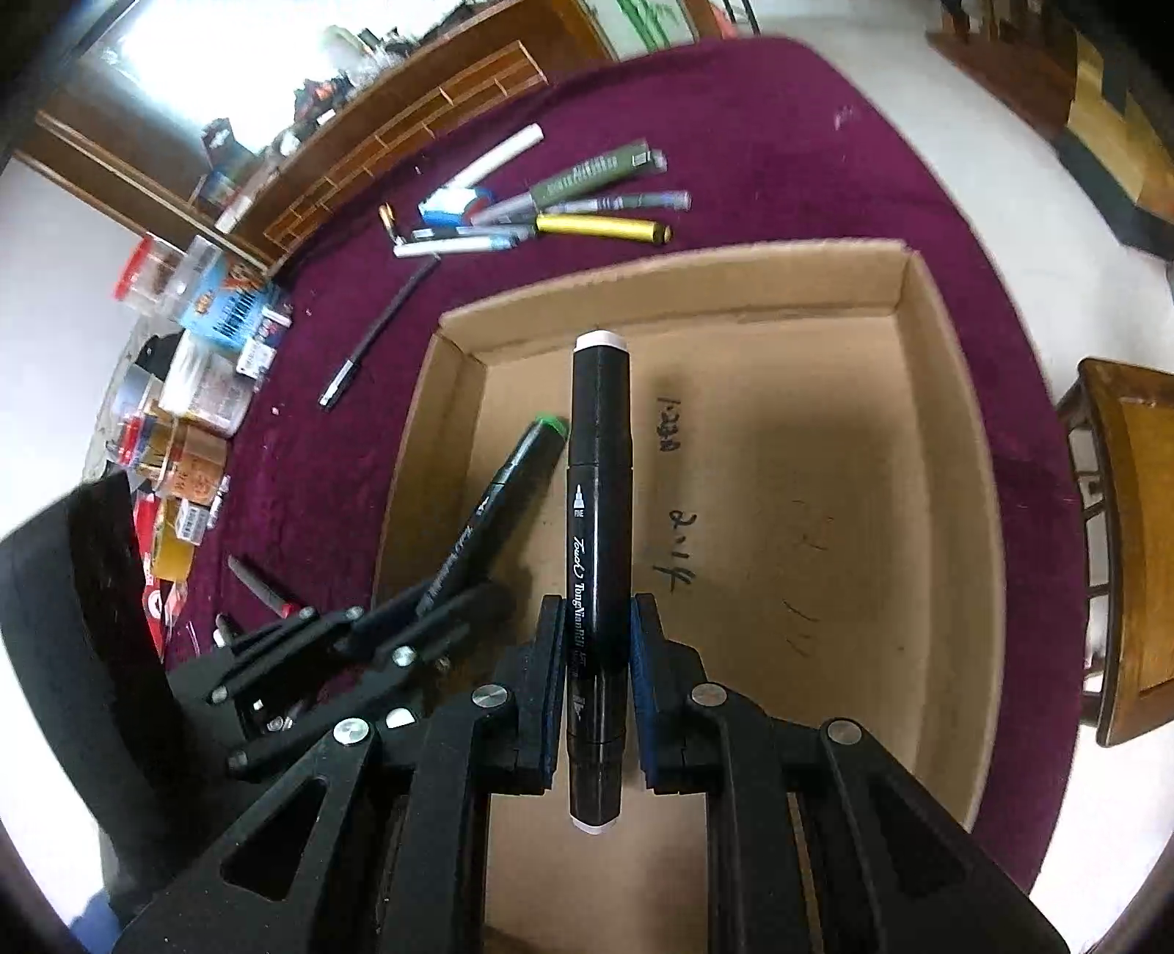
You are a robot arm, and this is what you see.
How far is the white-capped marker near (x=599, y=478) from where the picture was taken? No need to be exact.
11 centimeters
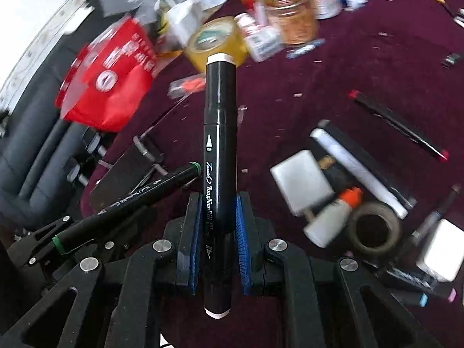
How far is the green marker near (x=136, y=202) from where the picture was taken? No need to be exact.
18 centimeters
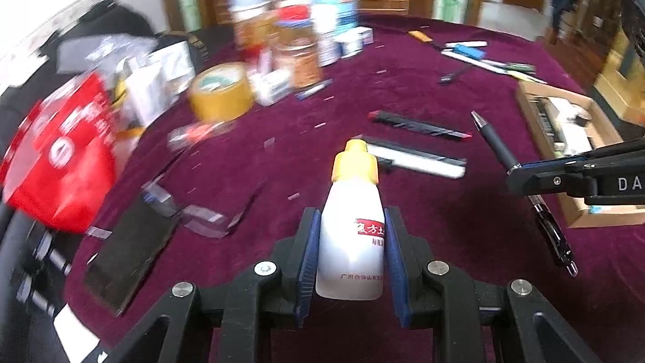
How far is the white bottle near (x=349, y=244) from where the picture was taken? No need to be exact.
10 centimeters
